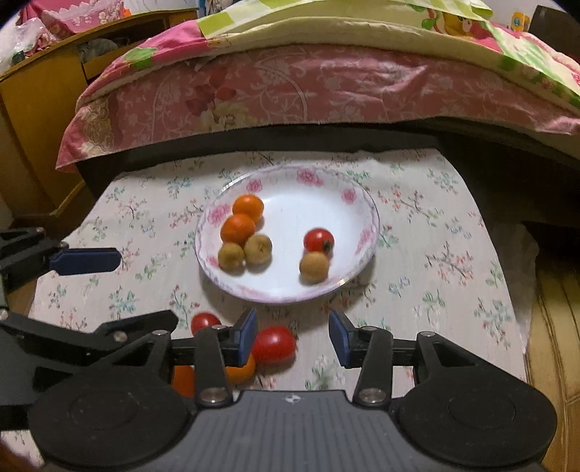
How far is the point at x=508, y=310 from where the picture was taken (cm)? Digits only. Answer: 19.8
How far is the point at x=451, y=167 from where the picture was taken (cm)? Digits only. Answer: 32.6
How far is the point at x=426, y=252 from where the picture was taken (cm)? Digits only. Answer: 25.4
How far is the point at x=80, y=362 from where the picture was taken (cm)? Digits only. Answer: 8.2
How far is the point at x=340, y=264 from where the picture was taken (cm)? Digits only. Answer: 24.1
How far is the point at x=523, y=216 from where the picture was taken (cm)? Digits only. Answer: 40.4
What is the depth value of the point at x=127, y=117 (cm)? Digits only. Answer: 35.4
How much is the distance from the point at x=340, y=264 to the point at x=451, y=167 (cm)? Digits only. Answer: 24.2
